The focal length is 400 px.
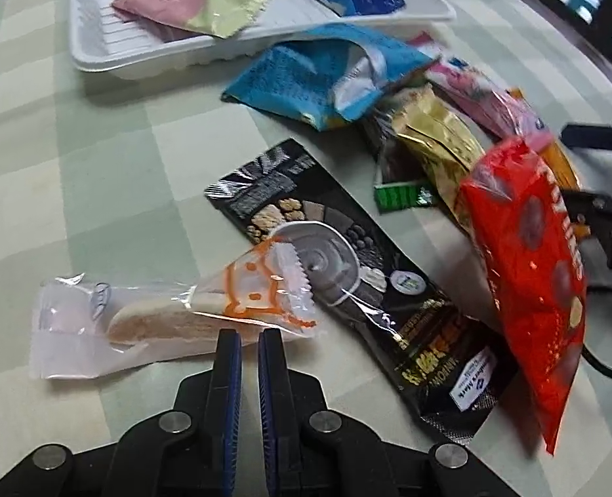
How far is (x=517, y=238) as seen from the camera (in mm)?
129

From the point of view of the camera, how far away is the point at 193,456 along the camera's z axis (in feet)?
0.228

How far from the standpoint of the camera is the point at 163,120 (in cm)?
20.1

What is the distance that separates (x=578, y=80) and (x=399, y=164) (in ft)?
0.982

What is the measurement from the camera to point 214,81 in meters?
0.222

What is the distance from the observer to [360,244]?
0.171 metres

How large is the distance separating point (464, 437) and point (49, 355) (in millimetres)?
162

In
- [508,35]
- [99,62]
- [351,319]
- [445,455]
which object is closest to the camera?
[445,455]

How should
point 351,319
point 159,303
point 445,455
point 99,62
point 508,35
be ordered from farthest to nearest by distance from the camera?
point 508,35, point 99,62, point 351,319, point 159,303, point 445,455

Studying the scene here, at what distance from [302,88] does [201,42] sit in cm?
6.1

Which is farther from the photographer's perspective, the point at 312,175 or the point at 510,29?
the point at 510,29

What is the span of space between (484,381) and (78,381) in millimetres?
160

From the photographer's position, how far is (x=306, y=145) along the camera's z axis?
0.681 ft

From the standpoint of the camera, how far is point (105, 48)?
0.729 ft

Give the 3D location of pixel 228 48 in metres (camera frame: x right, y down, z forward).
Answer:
(-0.043, -0.119, 0.218)

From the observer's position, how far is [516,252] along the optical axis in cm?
12.9

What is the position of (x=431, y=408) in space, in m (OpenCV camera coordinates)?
(0.049, 0.060, 0.141)

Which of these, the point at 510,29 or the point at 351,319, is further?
the point at 510,29

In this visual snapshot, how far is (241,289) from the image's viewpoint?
14.2 centimetres

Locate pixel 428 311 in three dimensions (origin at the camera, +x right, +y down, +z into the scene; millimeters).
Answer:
(50, 25, 158)

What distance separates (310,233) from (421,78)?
109mm

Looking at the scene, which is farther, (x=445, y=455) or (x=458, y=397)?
(x=458, y=397)

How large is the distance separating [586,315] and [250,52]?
0.254m
